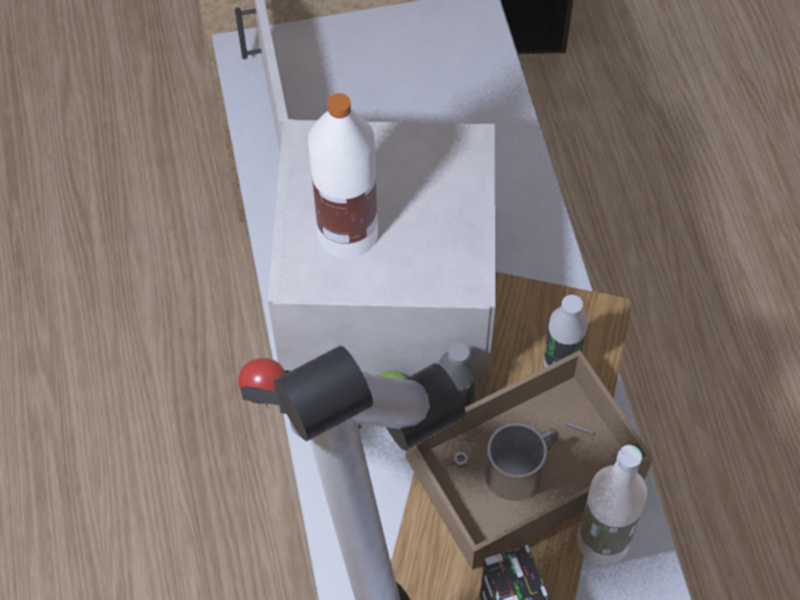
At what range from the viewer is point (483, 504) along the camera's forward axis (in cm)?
219.1

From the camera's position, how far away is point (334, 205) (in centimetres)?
202.7

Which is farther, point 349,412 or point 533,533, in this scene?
point 533,533

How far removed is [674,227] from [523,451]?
3.552 ft

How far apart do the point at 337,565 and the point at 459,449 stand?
10.07 inches

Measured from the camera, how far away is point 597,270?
310.7 centimetres

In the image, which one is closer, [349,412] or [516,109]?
[349,412]

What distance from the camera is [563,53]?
3397 mm

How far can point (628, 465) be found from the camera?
1.898 meters

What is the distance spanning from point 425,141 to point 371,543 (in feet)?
2.377

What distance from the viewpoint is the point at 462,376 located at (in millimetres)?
2166

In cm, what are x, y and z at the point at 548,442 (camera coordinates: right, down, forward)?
(22.1, 21.2, 220.5)

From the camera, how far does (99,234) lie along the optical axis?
10.361ft

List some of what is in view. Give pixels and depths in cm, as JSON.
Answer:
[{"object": "bottle", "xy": [613, 509], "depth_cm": 197.9}]

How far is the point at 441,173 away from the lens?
221.8cm

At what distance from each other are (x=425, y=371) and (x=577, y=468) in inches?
22.78

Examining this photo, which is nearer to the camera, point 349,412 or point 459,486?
point 349,412

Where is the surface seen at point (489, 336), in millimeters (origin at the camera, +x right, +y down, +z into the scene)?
(132, 54, 2181)
